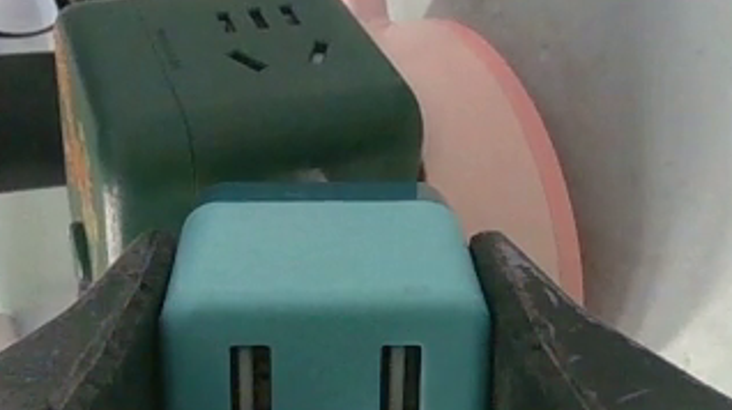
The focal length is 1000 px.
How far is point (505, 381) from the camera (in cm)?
11.1
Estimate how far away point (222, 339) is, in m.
0.111
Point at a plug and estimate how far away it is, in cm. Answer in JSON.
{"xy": [321, 305], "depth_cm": 11.1}
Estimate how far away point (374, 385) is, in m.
0.112
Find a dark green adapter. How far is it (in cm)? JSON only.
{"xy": [233, 84], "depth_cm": 16.0}
